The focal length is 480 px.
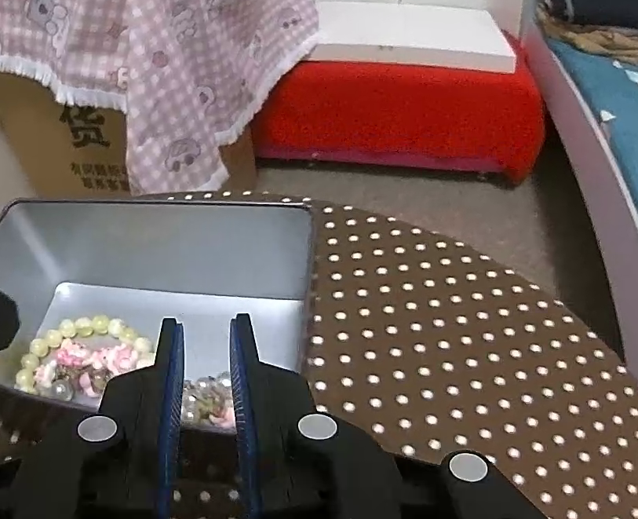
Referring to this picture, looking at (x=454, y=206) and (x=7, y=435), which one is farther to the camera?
(x=454, y=206)

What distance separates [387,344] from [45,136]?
897 mm

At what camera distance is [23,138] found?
33.72 inches

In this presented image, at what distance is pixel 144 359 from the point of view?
0.210 m

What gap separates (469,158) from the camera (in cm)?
124.2

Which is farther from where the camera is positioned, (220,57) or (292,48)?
(292,48)

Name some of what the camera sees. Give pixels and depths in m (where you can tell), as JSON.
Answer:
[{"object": "pale green bead bracelet", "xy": [84, 328]}, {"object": "open silver tin", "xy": [147, 248], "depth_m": 0.213}]

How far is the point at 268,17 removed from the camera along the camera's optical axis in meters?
0.975

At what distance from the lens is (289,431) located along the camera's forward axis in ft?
0.264

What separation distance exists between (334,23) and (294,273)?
112.0cm

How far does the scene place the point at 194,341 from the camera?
0.225 metres

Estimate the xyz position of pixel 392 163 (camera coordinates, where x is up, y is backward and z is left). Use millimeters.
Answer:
(252, -1292, -205)

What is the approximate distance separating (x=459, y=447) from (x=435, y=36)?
45.07 inches

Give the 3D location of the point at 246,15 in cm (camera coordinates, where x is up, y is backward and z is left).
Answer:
(48.6, -87.7, 12.6)

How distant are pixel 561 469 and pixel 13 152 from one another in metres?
1.102

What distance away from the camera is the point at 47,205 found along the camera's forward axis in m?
0.193

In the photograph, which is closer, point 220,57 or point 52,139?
point 220,57

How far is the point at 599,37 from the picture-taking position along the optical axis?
3.189 ft
